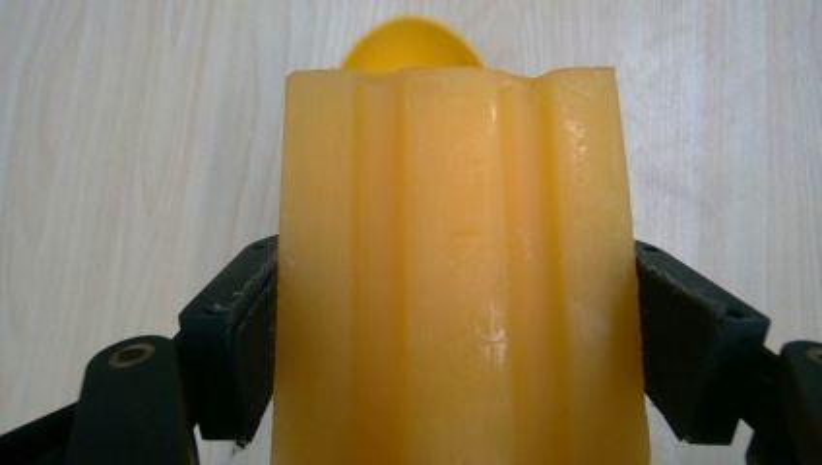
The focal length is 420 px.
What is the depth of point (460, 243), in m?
0.076
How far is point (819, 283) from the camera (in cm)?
19.3
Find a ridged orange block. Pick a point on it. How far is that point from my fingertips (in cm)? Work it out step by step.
Where the fingertips would meet: at (446, 260), depth ≈ 11.4 cm
Ridged orange block: at (460, 359), depth ≈ 7.4 cm
Ahead = object depth − fingertip depth = 7.4 − 11.4 = -4.0 cm
Right of the fingertips ≈ -0.1 cm
Down from the fingertips ≈ 1.5 cm
Distance = √(ahead² + right² + down²) = √((-4.0)² + (-0.1)² + 1.5²) = 4.3 cm
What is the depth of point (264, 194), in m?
0.226
